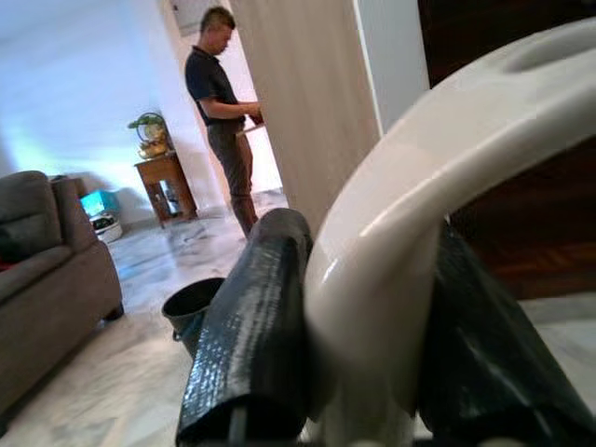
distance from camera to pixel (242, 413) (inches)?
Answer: 3.2 inches.
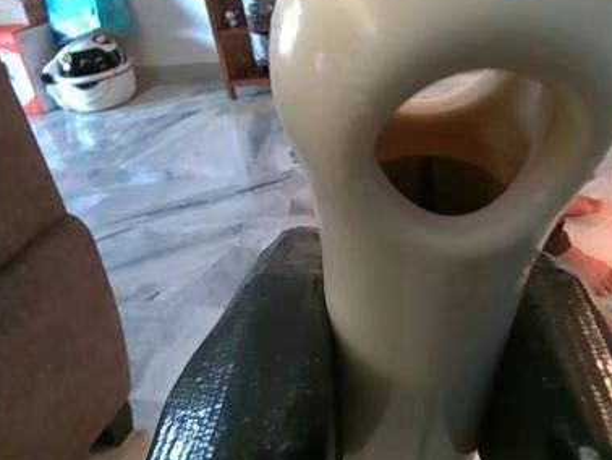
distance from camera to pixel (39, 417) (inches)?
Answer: 38.5 inches.
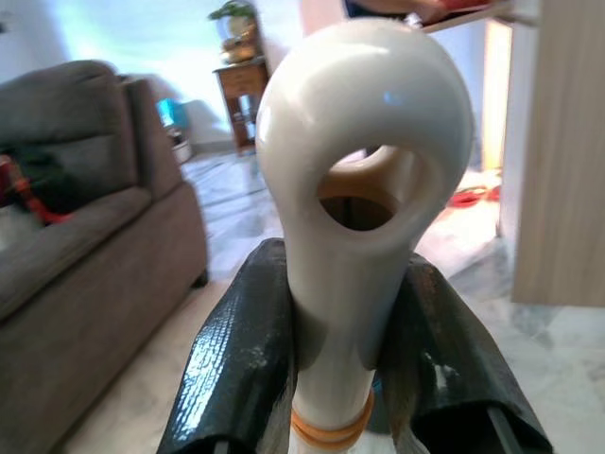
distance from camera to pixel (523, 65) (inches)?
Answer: 40.6 inches.
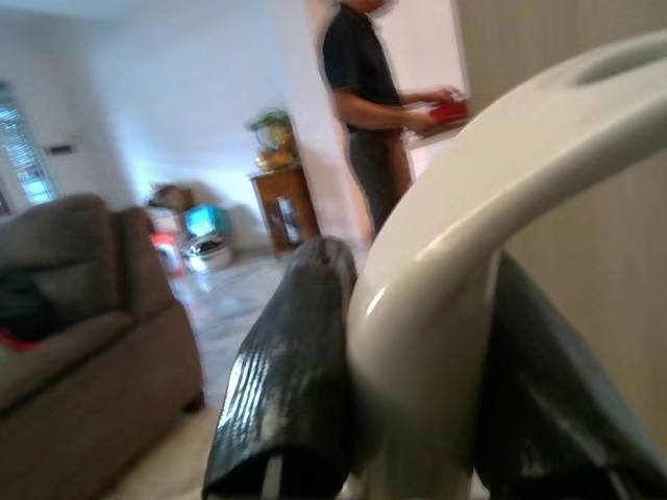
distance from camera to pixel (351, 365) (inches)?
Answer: 2.5 inches.
